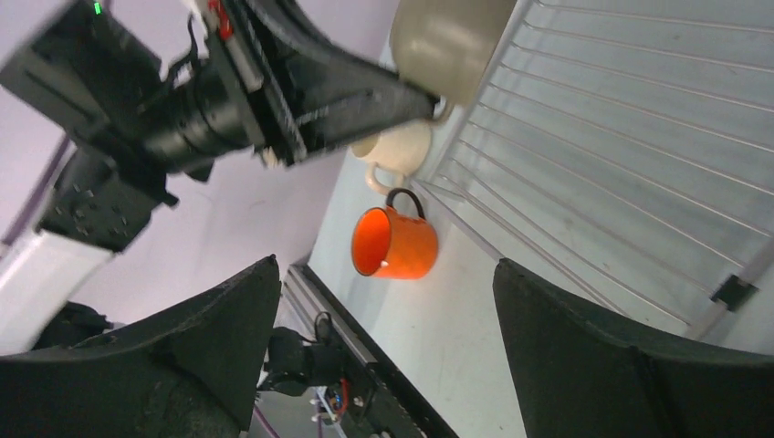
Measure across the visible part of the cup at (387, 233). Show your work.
Actual size ≈ 11.2 cm
Endpoints: (353, 233), (435, 233)
Apparent size = 435 - 353 = 82 px
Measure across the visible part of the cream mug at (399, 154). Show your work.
Actual size ≈ 10.6 cm
Endpoints: (367, 170), (431, 140)
Apparent size = √((431 - 367)² + (170 - 140)²) = 71 px
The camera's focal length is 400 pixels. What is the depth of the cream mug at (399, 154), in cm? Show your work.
Distance = focal length · actual size / apparent size = 400 · 10.6 / 71 = 59.7 cm
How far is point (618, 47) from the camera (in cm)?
38.8
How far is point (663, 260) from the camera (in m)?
0.321
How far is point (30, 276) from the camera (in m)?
0.300
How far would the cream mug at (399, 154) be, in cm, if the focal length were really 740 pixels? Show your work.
Distance = focal length · actual size / apparent size = 740 · 10.6 / 71 = 110.5 cm
